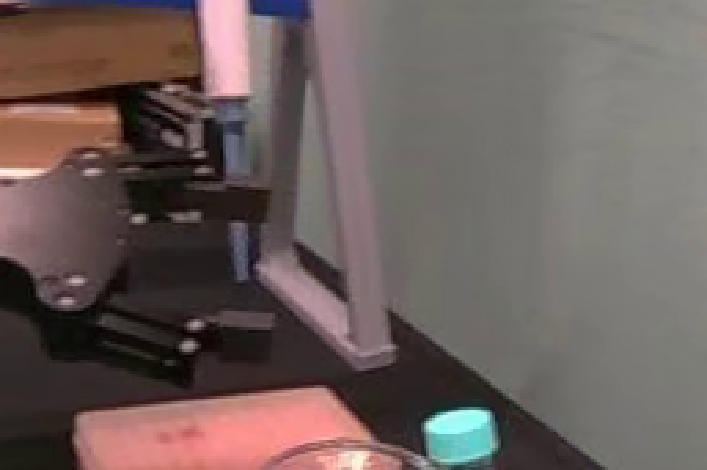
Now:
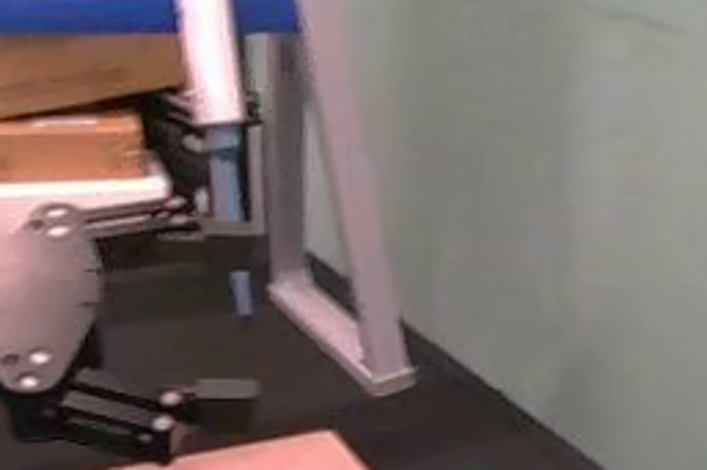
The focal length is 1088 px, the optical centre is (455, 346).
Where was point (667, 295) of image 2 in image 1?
[632, 304]
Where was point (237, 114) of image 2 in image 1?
[245, 90]
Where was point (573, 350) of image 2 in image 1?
[538, 355]
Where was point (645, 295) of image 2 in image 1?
[610, 303]
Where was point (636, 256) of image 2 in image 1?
[604, 266]
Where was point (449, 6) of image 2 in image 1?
[435, 18]
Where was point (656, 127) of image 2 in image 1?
[630, 142]
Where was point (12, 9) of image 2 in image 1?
out of view
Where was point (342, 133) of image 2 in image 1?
[342, 117]
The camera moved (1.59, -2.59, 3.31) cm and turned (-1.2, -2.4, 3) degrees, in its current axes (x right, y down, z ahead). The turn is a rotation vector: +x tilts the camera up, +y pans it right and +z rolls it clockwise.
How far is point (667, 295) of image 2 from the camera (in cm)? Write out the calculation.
Match in image 1: (632, 304)
Lens distortion: small
With the camera's turn undone = (632, 304) rotated by (1.2, 2.4, -3) degrees = (676, 270)
Parallax in y = 270 − 295 = -25 px
Pixels from centre = 270 − 346 = -76 px
Depth = (focal length × move down − pixels from centre × move ahead) ÷ parallax = (1088 × (-2.59) − (-76) × 3.31) ÷ (-25) = (-2817.92 − (-251.56)) ÷ (-25) = -2566.36 ÷ (-25) = 102.7 cm
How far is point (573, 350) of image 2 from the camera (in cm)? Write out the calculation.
Match in image 1: (538, 355)
Lens distortion: small
With the camera's turn undone = (538, 355) rotated by (1.2, 2.4, -3) degrees = (584, 327)
Parallax in y = 327 − 350 = -23 px
Pixels from centre = 327 − 346 = -19 px
Depth = (focal length × move down − pixels from centre × move ahead) ÷ parallax = (1088 × (-2.59) − (-19) × 3.31) ÷ (-23) = (-2817.92 − (-62.89)) ÷ (-23) = -2755.03 ÷ (-23) = 119.8 cm
